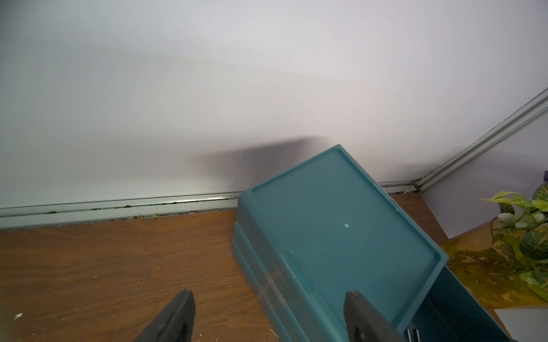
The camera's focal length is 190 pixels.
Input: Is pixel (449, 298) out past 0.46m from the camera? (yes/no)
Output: no
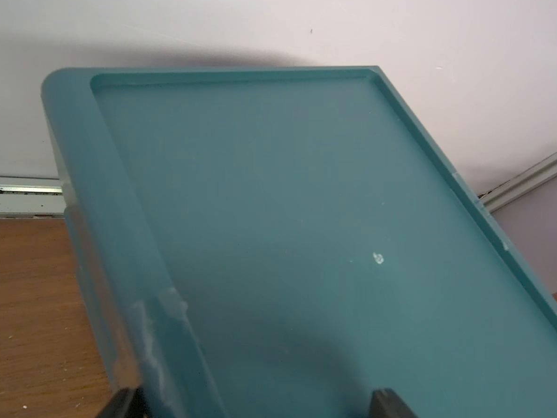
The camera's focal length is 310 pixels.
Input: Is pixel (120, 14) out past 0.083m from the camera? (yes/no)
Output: yes
